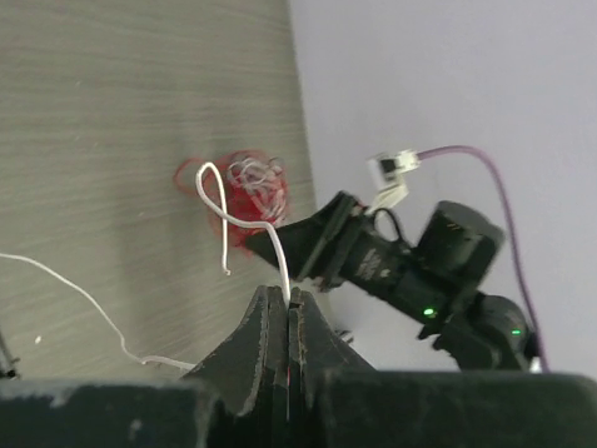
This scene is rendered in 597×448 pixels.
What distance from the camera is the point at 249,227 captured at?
67.3cm

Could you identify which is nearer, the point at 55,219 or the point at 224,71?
the point at 55,219

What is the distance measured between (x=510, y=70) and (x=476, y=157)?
13.0 centimetres

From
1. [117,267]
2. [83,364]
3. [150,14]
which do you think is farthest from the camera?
[150,14]

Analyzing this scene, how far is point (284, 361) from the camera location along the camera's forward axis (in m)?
0.10

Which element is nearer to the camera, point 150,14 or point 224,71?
point 150,14

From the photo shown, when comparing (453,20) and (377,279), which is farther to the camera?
(453,20)

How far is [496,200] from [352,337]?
376 mm

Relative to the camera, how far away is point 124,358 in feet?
1.74

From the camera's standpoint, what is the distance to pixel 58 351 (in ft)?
1.54

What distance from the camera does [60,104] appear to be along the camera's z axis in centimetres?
49.2

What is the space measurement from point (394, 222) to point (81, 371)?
1.147 feet

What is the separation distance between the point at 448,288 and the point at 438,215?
0.225 feet

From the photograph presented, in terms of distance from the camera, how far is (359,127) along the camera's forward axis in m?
0.86

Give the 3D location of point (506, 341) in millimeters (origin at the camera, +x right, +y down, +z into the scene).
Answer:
(184, 103, 430)

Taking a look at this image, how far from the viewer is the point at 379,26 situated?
808 mm

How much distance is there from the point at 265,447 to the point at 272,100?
765 mm

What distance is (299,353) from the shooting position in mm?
91

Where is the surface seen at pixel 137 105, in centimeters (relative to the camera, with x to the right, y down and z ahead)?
(-18.6, -13.6, 56.8)

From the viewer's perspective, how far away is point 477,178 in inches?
29.88

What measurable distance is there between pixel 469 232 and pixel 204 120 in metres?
0.38

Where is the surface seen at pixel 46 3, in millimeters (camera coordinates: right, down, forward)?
(-249, -218, 486)

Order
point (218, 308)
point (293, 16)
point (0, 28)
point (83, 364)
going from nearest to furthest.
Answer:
1. point (0, 28)
2. point (83, 364)
3. point (218, 308)
4. point (293, 16)
